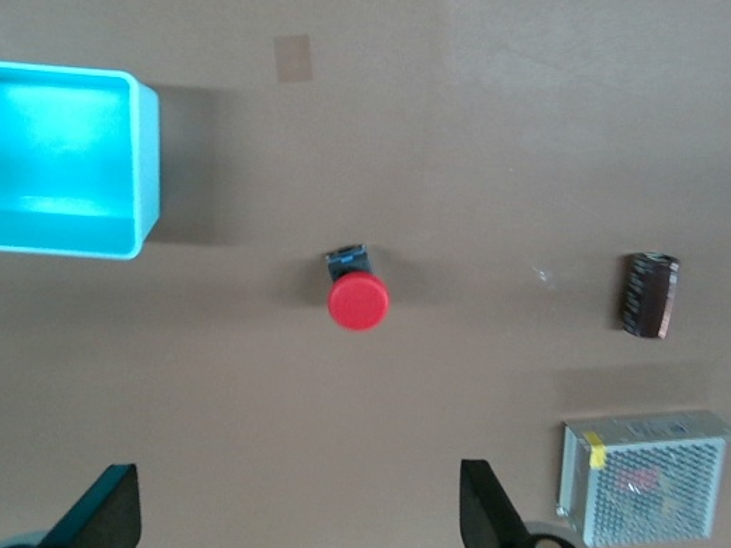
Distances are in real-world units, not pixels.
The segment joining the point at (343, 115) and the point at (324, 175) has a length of 0.044 m.
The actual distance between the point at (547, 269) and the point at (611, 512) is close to 0.211 m.
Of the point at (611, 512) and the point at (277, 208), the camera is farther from the point at (611, 512).
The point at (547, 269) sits 0.427 m from the camera.
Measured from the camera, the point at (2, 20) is 0.338 m away.
